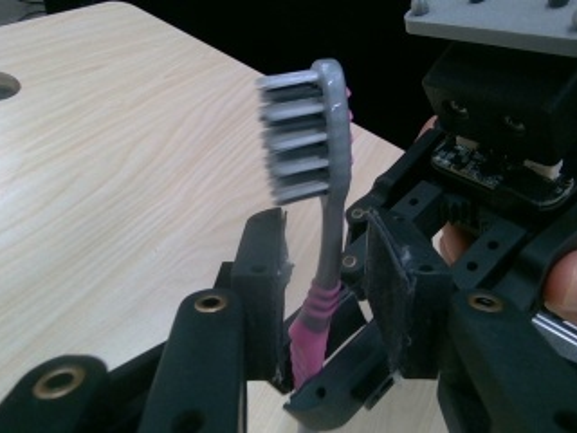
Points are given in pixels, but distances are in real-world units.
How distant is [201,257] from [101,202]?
91mm

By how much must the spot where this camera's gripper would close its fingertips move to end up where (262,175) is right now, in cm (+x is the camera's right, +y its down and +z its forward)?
(-3.5, -4.7, 26.9)

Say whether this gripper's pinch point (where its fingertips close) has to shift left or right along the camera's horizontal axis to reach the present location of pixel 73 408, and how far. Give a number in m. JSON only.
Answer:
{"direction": "left", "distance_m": 0.039}

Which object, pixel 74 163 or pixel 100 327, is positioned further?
pixel 74 163

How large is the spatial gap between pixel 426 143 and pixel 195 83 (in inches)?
13.78

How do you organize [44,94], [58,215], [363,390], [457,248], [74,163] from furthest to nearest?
[44,94], [74,163], [58,215], [457,248], [363,390]

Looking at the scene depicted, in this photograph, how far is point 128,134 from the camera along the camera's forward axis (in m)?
0.368

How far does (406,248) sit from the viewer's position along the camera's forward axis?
0.083 meters

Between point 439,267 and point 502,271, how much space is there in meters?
0.076

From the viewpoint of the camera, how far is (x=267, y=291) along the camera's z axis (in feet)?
0.253

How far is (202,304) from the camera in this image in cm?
7.3

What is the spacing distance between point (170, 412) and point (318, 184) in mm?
50

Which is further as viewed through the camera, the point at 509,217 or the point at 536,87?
the point at 509,217

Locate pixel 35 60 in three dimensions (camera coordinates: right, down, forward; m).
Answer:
(-0.261, -0.161, 0.401)

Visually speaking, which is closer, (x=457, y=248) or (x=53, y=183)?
(x=457, y=248)

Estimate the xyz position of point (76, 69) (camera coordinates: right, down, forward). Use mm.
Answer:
(-223, -155, 411)

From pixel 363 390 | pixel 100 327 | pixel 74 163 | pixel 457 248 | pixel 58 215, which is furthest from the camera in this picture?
pixel 74 163

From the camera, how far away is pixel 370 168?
0.441m

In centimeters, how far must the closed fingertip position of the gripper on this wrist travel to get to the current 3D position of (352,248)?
4.3

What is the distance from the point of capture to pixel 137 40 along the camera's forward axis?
48.2cm

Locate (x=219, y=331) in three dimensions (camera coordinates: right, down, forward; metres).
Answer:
(-0.012, 0.019, 0.065)

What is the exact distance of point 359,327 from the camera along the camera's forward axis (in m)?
0.141

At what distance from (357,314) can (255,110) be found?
1.169ft

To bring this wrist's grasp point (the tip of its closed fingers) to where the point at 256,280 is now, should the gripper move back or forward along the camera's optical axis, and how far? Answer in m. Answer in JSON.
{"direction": "back", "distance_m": 0.036}

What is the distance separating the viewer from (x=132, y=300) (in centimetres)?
26.3

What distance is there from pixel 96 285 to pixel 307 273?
0.155 meters

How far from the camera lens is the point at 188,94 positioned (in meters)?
0.437
